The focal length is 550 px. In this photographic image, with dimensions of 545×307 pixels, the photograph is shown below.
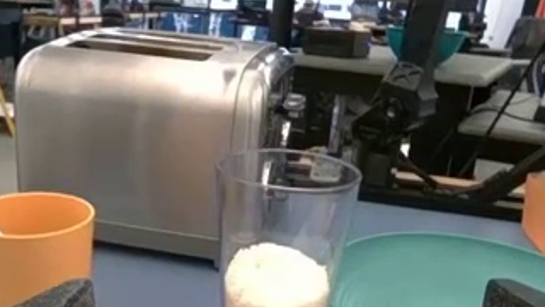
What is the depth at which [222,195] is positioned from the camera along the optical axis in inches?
13.06

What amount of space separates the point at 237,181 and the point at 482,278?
31.7 centimetres

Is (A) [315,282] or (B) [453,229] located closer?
(A) [315,282]

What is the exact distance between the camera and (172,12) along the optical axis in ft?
14.51

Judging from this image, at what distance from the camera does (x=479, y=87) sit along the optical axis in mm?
1077

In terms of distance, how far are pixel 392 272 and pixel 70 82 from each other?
347mm

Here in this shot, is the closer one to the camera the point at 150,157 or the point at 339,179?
the point at 339,179

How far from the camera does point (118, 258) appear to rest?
52.9cm

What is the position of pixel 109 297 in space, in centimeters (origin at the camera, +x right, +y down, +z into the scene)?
(-14.0, 12.4, 45.8)

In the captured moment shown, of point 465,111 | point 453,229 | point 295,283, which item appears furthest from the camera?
point 465,111

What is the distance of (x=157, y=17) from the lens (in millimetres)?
4410

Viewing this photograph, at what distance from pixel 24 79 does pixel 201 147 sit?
18.2 centimetres

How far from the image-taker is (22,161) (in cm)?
53.1

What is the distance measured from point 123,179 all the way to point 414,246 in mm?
289

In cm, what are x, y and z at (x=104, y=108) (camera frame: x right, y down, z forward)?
(-15.4, -4.1, 50.5)

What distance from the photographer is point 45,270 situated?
0.33m

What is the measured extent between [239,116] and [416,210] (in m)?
0.36

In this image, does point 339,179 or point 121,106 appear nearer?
point 339,179

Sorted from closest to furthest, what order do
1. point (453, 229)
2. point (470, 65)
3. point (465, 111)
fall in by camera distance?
point (453, 229) → point (465, 111) → point (470, 65)

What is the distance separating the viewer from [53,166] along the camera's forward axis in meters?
0.53

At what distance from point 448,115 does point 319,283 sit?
784 mm

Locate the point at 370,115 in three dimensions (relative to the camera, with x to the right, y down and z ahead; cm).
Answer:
(13.0, -5.0, 76.2)

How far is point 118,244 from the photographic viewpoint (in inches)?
21.79
